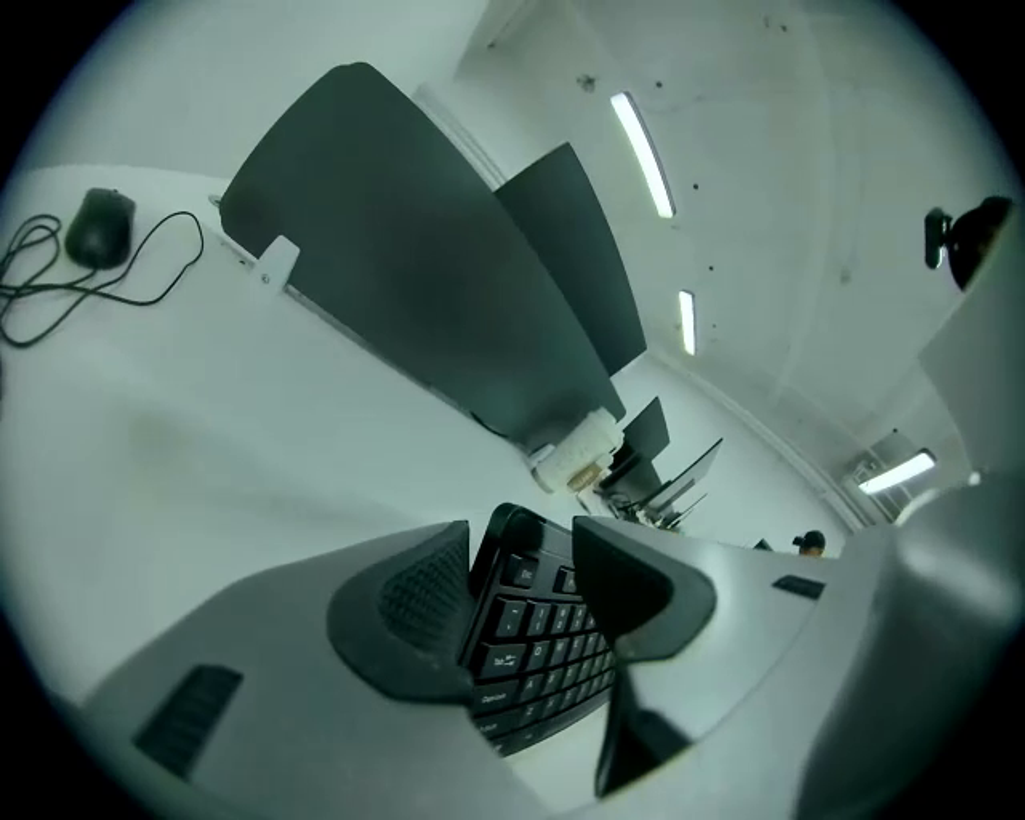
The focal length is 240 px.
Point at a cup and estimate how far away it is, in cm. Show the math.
Location: (577, 450)
Edges: (565, 438), (600, 480)
Size in pixels = √((600 − 565)² + (480 − 438)²) = 55 px
Actual size ≈ 10.7 cm
Depth = focal length × actual size ÷ size in pixels = 240 × 10.7 ÷ 55 = 46.7 cm
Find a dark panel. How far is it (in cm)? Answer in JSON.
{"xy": [402, 274], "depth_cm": 25.7}
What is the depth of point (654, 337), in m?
4.642
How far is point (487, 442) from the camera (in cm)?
42.8
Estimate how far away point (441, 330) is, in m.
0.320
